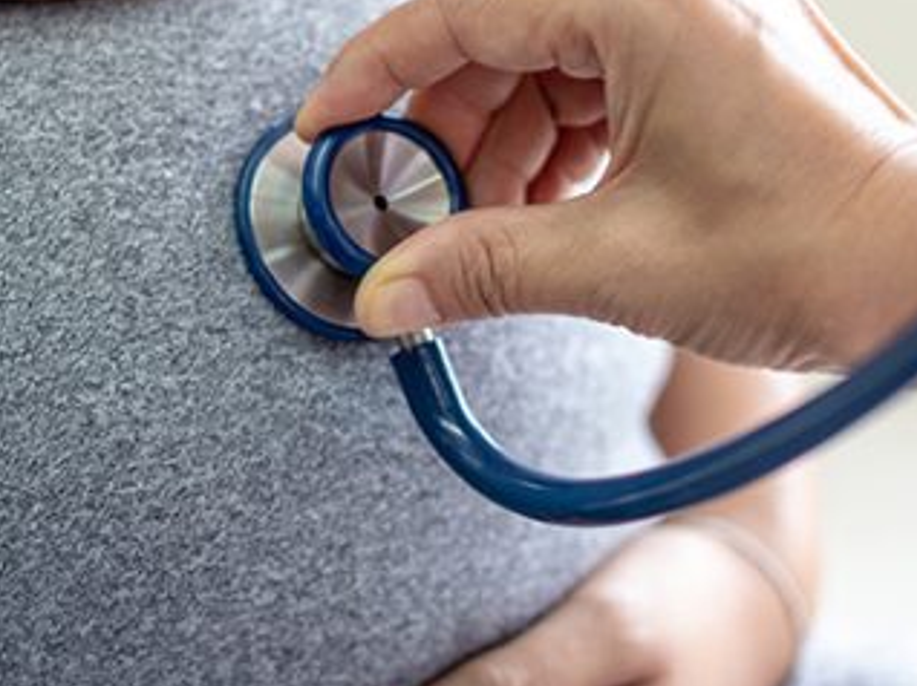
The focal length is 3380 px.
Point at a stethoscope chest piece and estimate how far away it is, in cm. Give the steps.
Pixel: (338, 211)
Opposite edges: (255, 278), (431, 136)
Apparent span = sqrt((431 - 255)**2 + (278 - 136)**2) = 226 px
Real span ~ 4.4 cm
Depth = focal length * real span / apparent span = 3380 * 4.4 / 226 = 65.8 cm
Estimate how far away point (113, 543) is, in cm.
64.9
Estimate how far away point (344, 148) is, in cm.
65.9
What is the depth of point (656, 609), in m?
0.715
